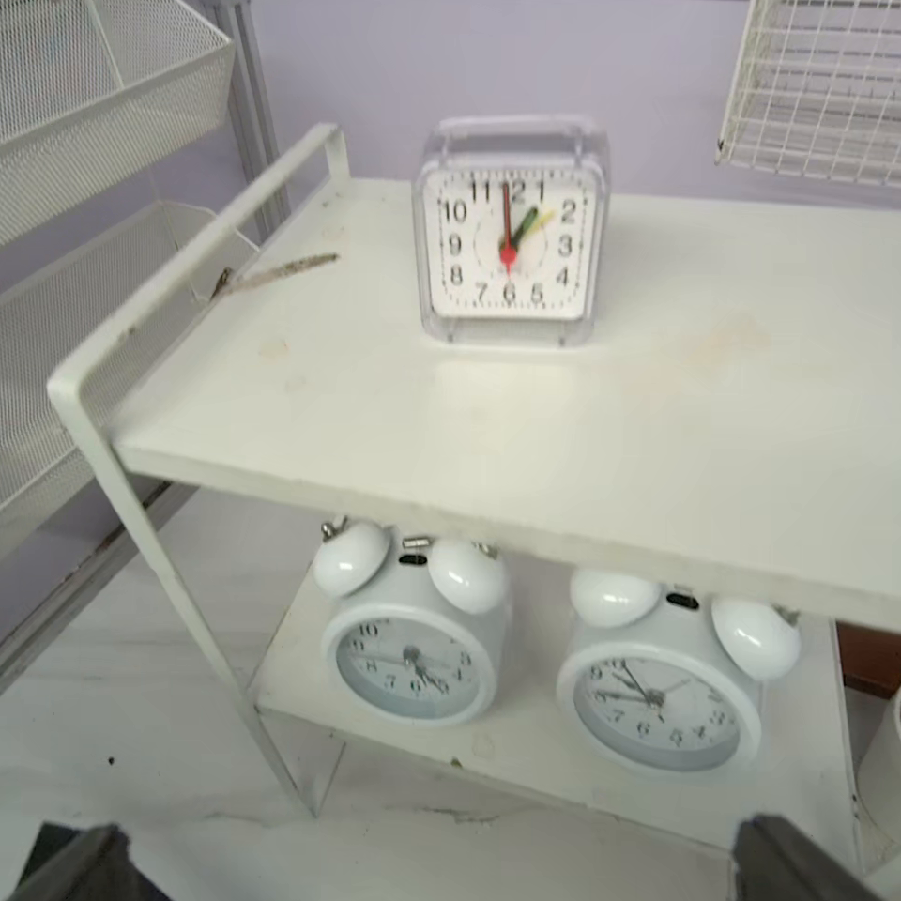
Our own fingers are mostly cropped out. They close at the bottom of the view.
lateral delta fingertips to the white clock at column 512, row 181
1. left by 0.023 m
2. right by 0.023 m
2

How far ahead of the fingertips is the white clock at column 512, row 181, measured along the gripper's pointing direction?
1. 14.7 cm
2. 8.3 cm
1

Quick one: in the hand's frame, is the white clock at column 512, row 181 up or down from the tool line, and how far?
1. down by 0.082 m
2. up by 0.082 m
2

